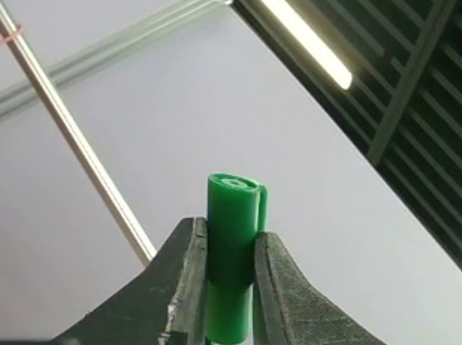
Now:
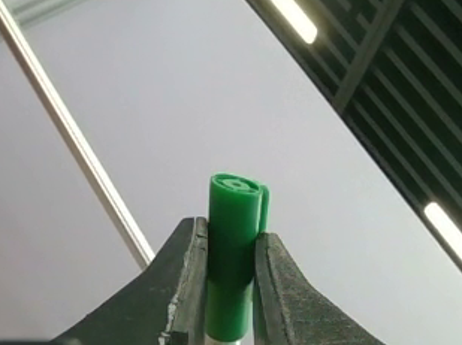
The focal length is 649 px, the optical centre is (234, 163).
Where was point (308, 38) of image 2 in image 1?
[343, 83]
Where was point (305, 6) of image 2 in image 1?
[338, 52]
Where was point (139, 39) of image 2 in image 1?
[171, 94]
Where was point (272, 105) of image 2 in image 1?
[301, 152]
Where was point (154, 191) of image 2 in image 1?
hidden
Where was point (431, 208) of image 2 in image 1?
out of view
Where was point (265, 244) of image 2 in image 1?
on the gripper
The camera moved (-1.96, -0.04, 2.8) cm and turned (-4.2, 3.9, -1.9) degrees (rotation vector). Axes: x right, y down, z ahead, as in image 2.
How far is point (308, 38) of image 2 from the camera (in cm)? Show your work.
In image 1: (343, 83)
Lens distortion: small
With the camera's turn undone = (343, 83) rotated by (4.2, -3.9, 1.9) degrees = (302, 38)
Parallax in x = 302 - 308 = -6 px, too small to triangulate
Estimated depth ~ 291.2 cm
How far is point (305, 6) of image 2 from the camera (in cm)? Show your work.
In image 1: (338, 52)
Lens distortion: small
With the camera's turn undone = (338, 52) rotated by (4.2, -3.9, 1.9) degrees = (299, 6)
Parallax in x = 299 - 305 = -6 px, too small to triangulate
Estimated depth ~ 282.5 cm
